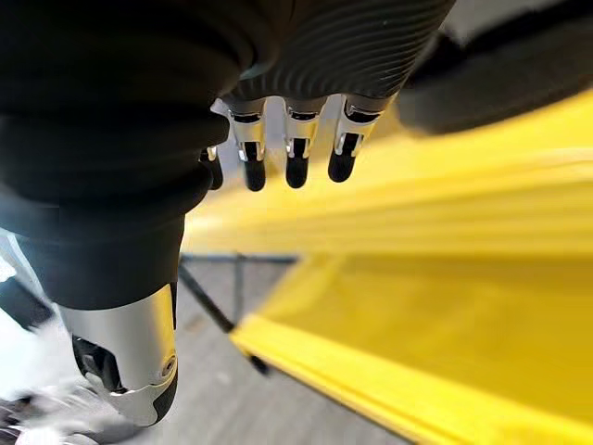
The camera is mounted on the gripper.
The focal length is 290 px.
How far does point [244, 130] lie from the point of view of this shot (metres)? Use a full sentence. The distance from the camera to point [244, 130] is 0.16 m.
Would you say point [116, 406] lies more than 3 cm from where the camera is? Yes.
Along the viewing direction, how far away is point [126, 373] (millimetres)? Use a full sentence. From the viewpoint of this photo, point [126, 373] is 72 mm away.
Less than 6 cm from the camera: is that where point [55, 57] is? Yes.
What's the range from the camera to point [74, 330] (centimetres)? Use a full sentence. In camera coordinates, point [74, 330] has a depth of 7 cm.
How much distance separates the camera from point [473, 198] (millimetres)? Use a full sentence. The distance from the camera to point [473, 198] is 205 mm.
